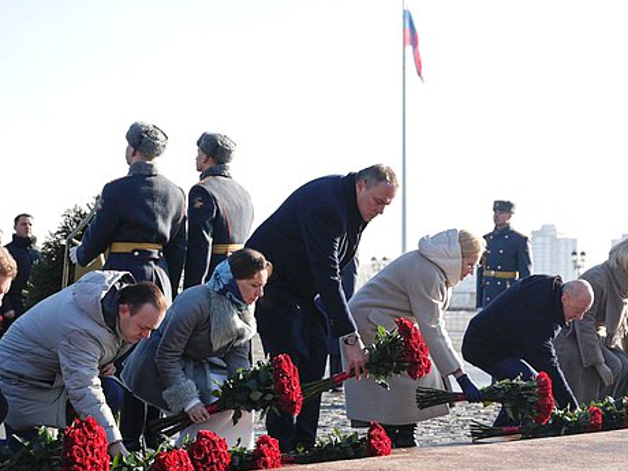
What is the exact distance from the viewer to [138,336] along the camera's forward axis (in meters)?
6.40

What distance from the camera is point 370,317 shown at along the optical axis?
27.3 ft

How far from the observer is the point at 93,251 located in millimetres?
8259

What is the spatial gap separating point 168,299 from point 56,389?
61.2 inches

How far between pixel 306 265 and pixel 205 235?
1.34 m

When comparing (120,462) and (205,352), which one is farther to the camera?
(205,352)

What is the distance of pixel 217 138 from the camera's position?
8.97m

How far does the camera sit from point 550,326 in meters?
9.13

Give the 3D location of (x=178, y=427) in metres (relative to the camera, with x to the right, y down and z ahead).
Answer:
(-0.70, 0.99, 7.15)

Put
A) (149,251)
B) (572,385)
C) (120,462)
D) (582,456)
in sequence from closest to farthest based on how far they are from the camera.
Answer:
(120,462)
(582,456)
(149,251)
(572,385)

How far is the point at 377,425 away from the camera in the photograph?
7265 mm

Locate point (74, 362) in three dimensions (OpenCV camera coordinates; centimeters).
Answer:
(-110, 58, 639)

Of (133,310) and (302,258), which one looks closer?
(133,310)

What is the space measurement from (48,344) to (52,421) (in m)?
0.41

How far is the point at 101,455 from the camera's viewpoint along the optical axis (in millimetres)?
5591

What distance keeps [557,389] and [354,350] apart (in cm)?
221

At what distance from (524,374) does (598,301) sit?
5.14ft

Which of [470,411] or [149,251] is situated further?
[470,411]

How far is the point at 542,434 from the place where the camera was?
8392 mm

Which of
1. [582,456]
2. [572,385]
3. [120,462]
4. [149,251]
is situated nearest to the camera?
[120,462]

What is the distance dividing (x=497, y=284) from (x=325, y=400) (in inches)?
129

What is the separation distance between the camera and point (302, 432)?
297 inches

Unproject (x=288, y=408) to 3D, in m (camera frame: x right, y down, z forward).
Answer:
(-0.12, 0.83, 6.68)
